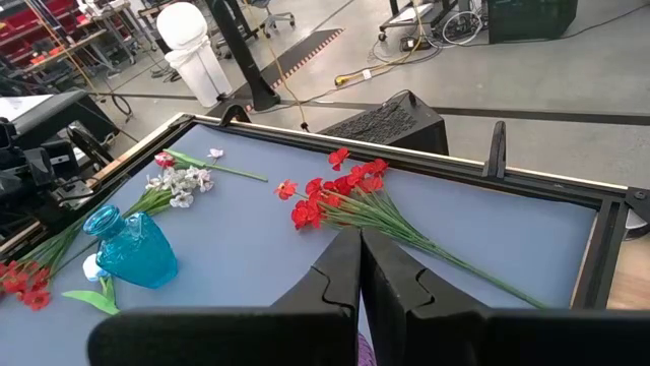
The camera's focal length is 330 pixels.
[request] What's the depth of pixel column 283, row 179 in this frame, in centimeters?
[reply] 55.6 cm.
[request] quick check: pixel column 616, row 286 or pixel column 219, row 127 closer to cam?
[reply] Pixel column 616, row 286.
[request] Pixel column 247, row 292 — depth, in centimeters?
[reply] 40.9 cm.
[request] Has pixel column 218, row 286 got more than 20 cm of space between it and the camera? Return a boolean.
[reply] True
[request] Which of pixel column 181, row 230 and pixel column 472, row 63 is at the greater distance from the camera?
[reply] Pixel column 472, row 63.
